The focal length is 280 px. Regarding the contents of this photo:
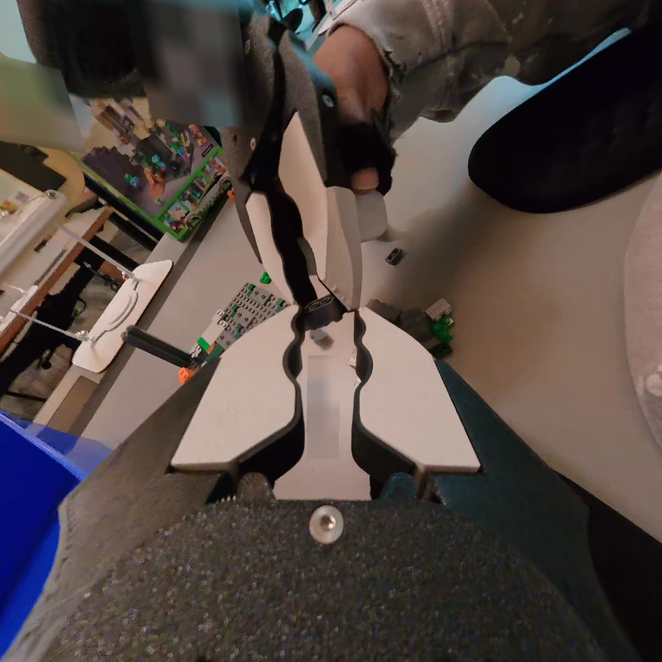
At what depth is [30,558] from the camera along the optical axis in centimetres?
30.9

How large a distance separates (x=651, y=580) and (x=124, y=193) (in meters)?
0.679

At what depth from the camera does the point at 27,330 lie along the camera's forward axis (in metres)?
1.425

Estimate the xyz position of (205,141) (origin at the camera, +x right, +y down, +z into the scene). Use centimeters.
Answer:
(-23.3, -35.5, 52.7)

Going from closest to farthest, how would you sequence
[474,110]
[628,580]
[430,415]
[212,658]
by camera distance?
[212,658], [430,415], [628,580], [474,110]

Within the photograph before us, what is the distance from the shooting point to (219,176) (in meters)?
0.557

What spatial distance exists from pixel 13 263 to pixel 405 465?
58.1cm

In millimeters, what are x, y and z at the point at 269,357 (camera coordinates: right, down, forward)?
(-20, 9, 94)

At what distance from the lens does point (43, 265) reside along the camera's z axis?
1.386 meters

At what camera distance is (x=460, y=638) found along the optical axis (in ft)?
0.124

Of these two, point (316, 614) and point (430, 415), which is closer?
point (316, 614)

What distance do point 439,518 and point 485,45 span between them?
0.264 metres

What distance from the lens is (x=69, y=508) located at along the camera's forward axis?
0.054m

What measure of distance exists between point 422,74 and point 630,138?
0.144 m

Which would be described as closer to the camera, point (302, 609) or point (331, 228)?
point (302, 609)

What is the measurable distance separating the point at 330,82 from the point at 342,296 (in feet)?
0.312

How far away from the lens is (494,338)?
18.5cm

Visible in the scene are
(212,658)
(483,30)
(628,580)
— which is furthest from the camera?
(483,30)

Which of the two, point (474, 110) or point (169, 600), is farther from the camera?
point (474, 110)

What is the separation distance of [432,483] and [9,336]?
176.1 centimetres

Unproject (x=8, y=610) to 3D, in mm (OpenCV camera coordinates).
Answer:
(-326, 283, 286)

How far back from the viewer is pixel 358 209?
0.147 meters

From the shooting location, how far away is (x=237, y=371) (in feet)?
0.287
